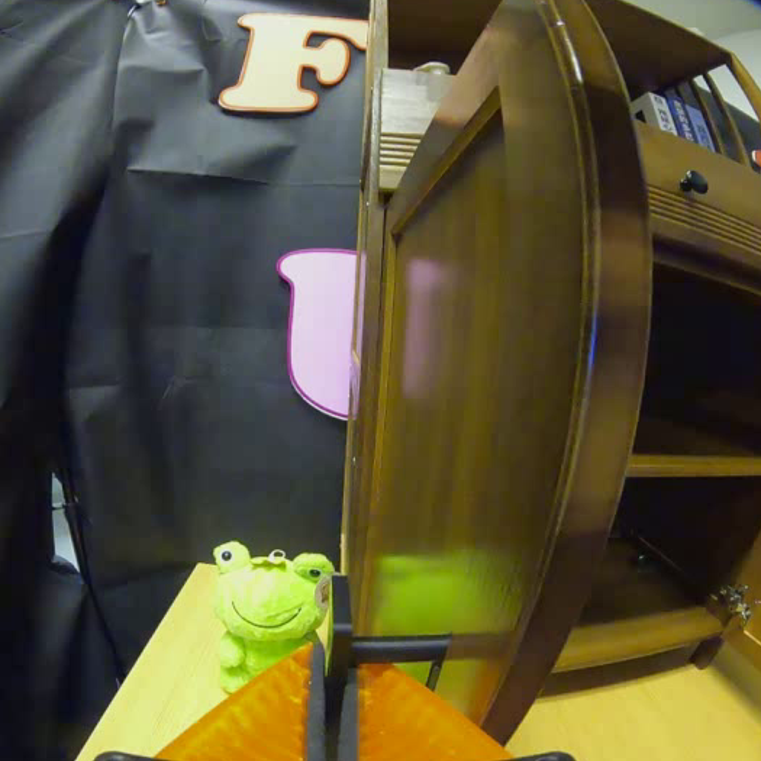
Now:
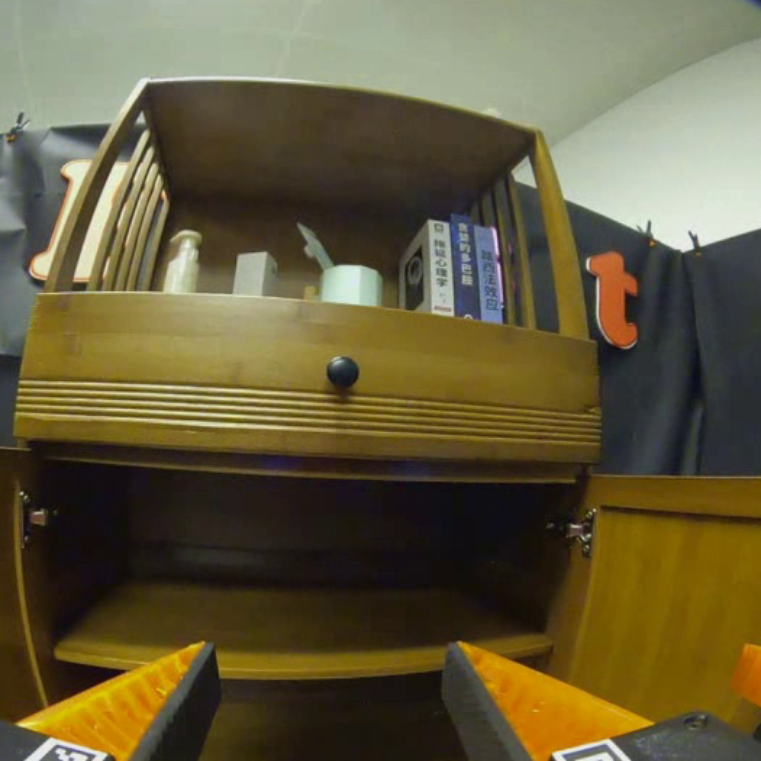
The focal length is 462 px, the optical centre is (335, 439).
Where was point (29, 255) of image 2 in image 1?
[216, 90]
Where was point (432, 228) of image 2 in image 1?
[653, 99]
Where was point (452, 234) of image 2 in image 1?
[670, 107]
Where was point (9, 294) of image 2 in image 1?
[198, 124]
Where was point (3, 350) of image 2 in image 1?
[203, 171]
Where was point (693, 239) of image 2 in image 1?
out of view
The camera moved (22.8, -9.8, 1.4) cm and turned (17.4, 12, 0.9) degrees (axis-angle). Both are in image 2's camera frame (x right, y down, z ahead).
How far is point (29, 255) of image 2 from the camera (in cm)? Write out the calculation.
Match in image 1: (216, 90)
Lens distortion: too large to triangulate
Depth ≈ 65.3 cm
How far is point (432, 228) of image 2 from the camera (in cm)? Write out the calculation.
Match in image 1: (653, 99)
Lens distortion: too large to triangulate
Depth ≈ 60.9 cm
